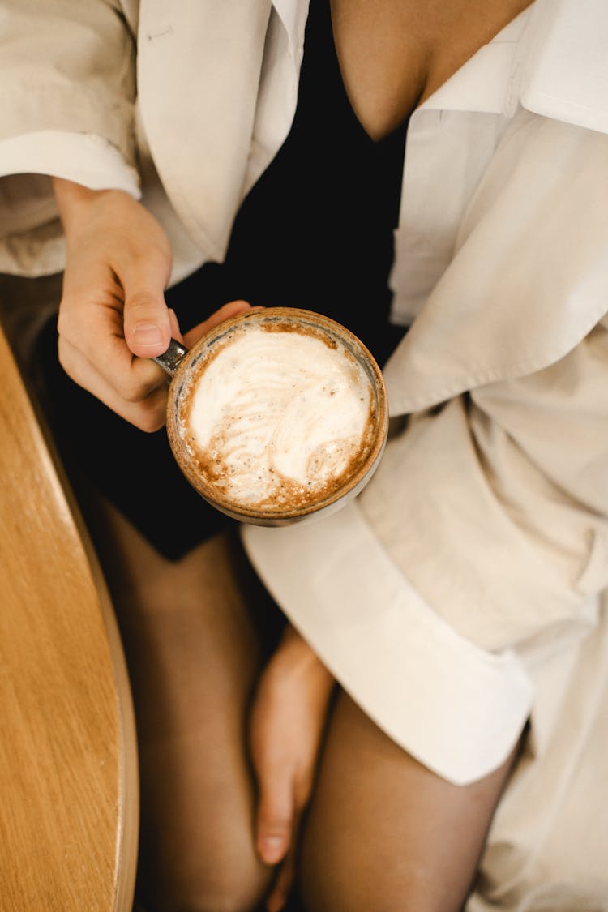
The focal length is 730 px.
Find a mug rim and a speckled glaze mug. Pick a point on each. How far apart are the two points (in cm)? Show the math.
Mug rim: at (341, 489), depth ≈ 31.7 cm
Speckled glaze mug: at (276, 415), depth ≈ 33.3 cm
Difference across the image ≈ 4.4 cm
Depth difference = 33.3 - 31.7 = 1.6 cm
Distance = √(difference across the image² + depth difference²) = √(4.4² + 1.6²) = 4.7 cm
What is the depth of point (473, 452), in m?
0.42
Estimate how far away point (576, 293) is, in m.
0.34
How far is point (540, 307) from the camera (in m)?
0.36
